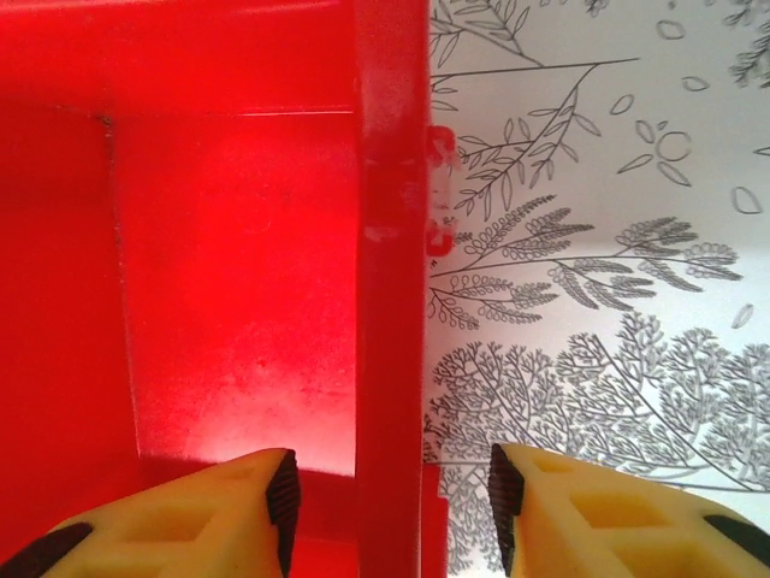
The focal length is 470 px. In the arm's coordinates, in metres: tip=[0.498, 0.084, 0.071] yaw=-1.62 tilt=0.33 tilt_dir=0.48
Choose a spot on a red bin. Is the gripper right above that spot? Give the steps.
Red bin: pixel (391, 240)
Spot straight below the gripper: (394, 467)
Offset right in the picture ≈ 0.003 m
Offset up in the picture ≈ 0.045 m
Picture right, in the arm's axes = (cos(yaw), sin(yaw)) = (cos(-1.62), sin(-1.62)) = (-0.049, -0.999)
Picture up, in the arm's axes = (-sin(yaw), cos(yaw)) = (0.999, -0.049)
Move = offset right * picture right + offset up * picture up = 0.003 * (-0.049, -0.999) + 0.045 * (0.999, -0.049) = (0.045, -0.005) m
New position = tip + move = (0.498, 0.084) + (0.045, -0.005) = (0.543, 0.079) m
Distance to move = sqrt(0.045^2 + (-0.005)^2) = 0.045 m
Lined up (within 0.02 m)? 0.045 >= 0.02, so no
